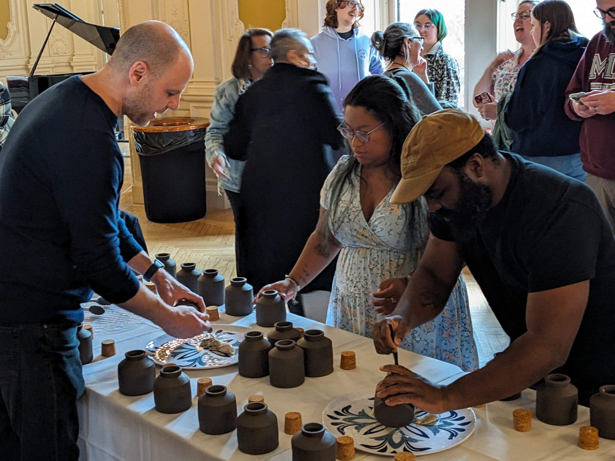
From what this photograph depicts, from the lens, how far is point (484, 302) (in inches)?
180

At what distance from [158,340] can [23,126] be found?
0.77 m

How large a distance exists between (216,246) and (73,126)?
14.3 ft

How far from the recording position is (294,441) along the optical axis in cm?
138

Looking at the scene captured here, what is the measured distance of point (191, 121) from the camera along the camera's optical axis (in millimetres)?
6816

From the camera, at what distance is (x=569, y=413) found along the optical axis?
4.99 feet

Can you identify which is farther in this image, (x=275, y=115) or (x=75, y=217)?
(x=275, y=115)

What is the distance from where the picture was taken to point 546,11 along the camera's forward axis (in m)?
3.59

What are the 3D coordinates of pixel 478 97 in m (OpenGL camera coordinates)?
(1.02, 0.79, -4.09)

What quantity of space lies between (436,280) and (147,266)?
0.93 meters

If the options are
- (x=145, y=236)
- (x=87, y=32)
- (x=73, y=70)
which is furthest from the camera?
(x=73, y=70)

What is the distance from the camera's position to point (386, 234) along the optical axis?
2.27 m

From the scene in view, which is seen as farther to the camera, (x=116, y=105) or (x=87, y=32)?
(x=87, y=32)

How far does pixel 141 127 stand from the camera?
6648mm

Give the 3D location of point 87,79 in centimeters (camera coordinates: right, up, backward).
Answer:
(-57, 39, -177)

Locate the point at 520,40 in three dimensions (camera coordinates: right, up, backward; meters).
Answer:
(1.38, 1.23, -4.45)

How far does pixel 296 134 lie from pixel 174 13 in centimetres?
454

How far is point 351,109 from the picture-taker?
2.28 metres

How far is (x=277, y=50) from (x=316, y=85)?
9.6 inches

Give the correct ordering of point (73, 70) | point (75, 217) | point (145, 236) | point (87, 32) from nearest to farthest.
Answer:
point (75, 217) → point (145, 236) → point (87, 32) → point (73, 70)

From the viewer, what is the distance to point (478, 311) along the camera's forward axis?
439 centimetres

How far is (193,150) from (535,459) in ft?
18.5

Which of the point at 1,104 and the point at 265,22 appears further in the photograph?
the point at 265,22
